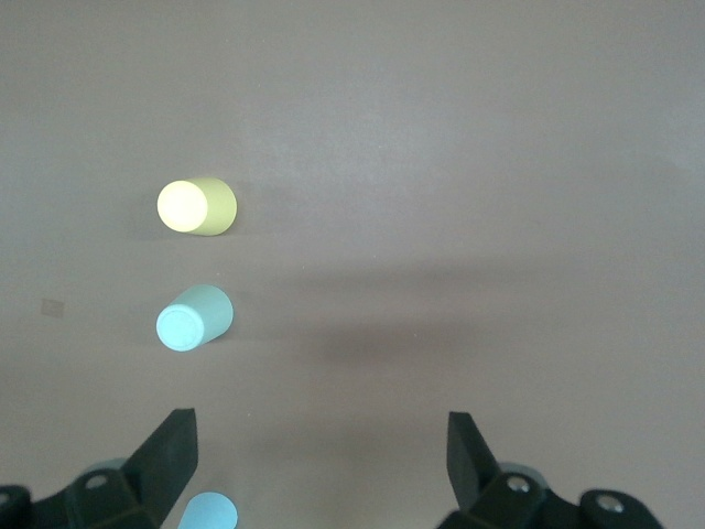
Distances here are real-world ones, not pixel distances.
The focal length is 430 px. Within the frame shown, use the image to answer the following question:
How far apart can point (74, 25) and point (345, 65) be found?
34.3cm

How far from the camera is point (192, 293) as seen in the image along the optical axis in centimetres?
53.5

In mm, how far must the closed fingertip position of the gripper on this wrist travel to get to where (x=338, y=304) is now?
404

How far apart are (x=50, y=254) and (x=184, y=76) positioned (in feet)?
0.978

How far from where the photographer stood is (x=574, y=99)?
1.725ft

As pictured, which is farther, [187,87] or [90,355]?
[90,355]

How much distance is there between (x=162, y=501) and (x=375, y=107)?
495 millimetres

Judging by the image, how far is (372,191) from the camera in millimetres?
546

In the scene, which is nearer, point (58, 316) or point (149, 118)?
point (149, 118)

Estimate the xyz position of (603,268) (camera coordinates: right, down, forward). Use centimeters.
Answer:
(32.3, 0.3, 55.3)

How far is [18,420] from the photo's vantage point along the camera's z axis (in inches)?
23.65

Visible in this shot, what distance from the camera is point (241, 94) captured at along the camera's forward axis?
21.03 inches

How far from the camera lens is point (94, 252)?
566 mm

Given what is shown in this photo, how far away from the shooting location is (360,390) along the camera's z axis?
58.3 centimetres

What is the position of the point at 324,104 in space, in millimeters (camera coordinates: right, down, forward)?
(-39, -203, 534)

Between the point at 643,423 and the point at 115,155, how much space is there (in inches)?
31.30

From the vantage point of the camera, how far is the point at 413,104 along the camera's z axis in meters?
0.531

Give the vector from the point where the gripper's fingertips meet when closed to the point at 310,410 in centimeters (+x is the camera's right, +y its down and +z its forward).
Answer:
(-5.2, 14.0, 42.5)

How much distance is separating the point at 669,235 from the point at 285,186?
49.8cm

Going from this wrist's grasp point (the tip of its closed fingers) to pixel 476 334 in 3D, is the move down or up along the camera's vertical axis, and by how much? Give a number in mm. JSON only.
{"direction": "down", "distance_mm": 31}

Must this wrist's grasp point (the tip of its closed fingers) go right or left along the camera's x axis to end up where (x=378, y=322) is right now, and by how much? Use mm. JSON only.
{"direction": "right", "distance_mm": 41}

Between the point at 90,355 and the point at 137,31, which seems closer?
the point at 137,31

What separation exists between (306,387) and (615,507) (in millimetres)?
519

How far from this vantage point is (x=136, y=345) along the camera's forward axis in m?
0.583

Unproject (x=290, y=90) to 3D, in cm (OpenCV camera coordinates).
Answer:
(-8.2, -22.0, 53.2)
